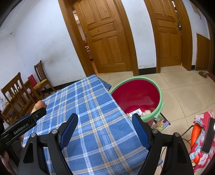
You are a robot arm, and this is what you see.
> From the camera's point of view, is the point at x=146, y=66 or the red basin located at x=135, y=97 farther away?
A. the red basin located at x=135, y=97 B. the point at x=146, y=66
B.
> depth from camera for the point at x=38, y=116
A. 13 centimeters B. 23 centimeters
A.
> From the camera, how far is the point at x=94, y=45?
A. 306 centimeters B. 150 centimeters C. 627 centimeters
B.
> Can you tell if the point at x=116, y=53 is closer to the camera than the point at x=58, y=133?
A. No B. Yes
A.
